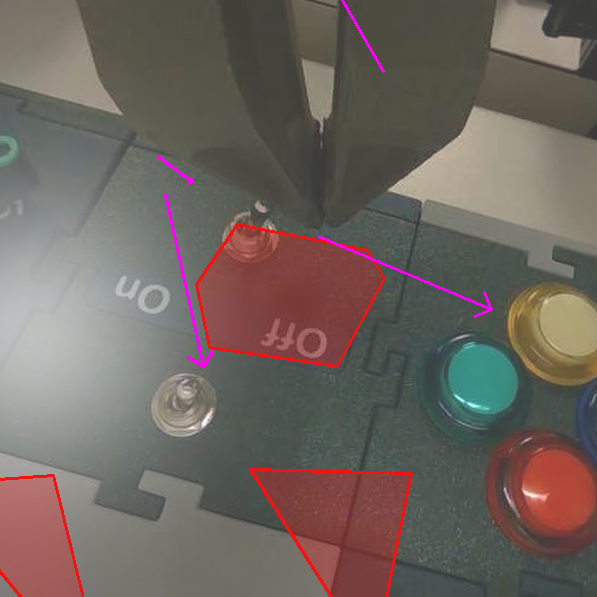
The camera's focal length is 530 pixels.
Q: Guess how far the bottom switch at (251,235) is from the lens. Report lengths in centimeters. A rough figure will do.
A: 16 cm
